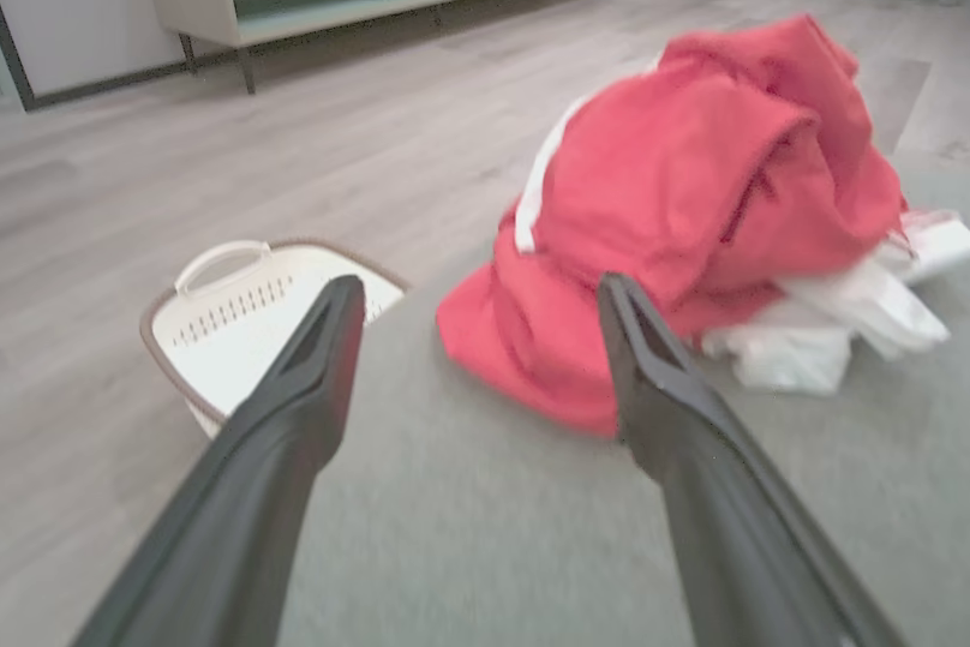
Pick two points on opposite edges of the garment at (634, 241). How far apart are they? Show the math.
Physical span ≈ 18.3 cm
Edge pixels: (461, 364), (854, 86)
Apparent span = √((854 − 461)² + (364 − 86)²) = 481 px
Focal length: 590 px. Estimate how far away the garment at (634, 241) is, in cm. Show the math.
Depth = focal length × physical span / apparent span = 590 × 18.3 / 481 = 22.4 cm
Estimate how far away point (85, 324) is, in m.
0.83
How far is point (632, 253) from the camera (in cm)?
22.1
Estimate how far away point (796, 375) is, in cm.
22.1
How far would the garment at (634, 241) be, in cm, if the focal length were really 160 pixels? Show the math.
Depth = focal length × physical span / apparent span = 160 × 18.3 / 481 = 6.1 cm
